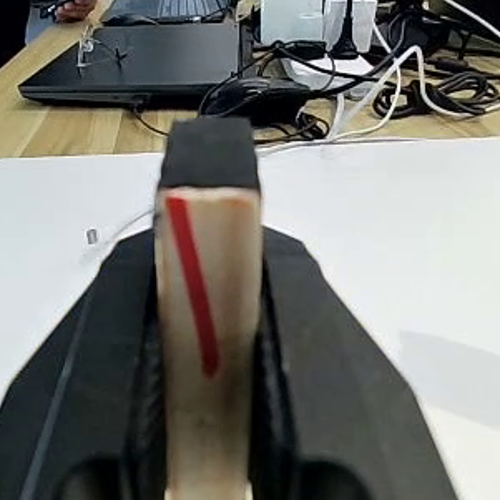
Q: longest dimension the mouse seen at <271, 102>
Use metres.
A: 0.100 metres
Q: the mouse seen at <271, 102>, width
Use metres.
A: 0.049 metres
